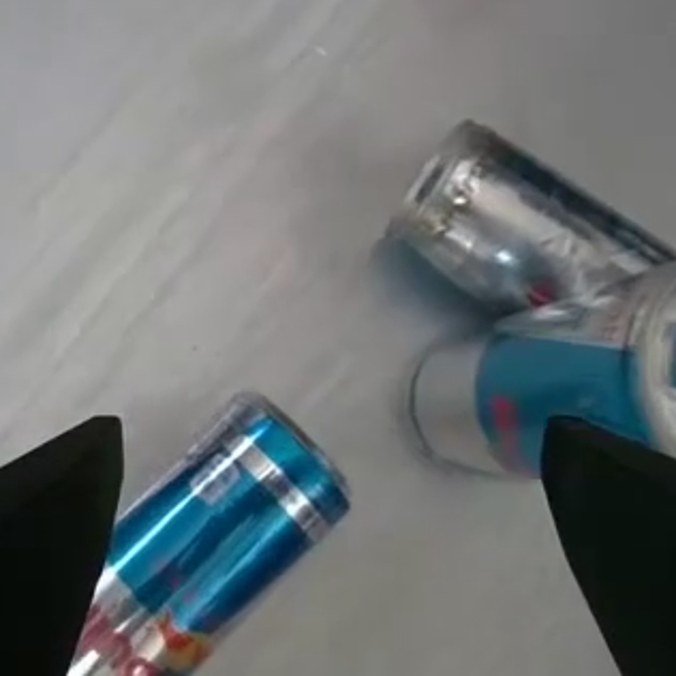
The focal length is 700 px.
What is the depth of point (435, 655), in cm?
24.6
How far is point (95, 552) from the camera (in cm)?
9.5
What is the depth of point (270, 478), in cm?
19.6
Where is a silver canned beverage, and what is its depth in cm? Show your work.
Position in the image: (525, 240)
Opposite edges: (489, 305), (569, 183)
Span in the image = √((569 − 489)² + (305 − 183)²) = 146 px
True span ≈ 4.8 cm
Distance = focal length × true span / span in the image = 700 × 4.8 / 146 = 23.0 cm
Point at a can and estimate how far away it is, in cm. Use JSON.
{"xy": [244, 505], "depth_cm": 19.4}
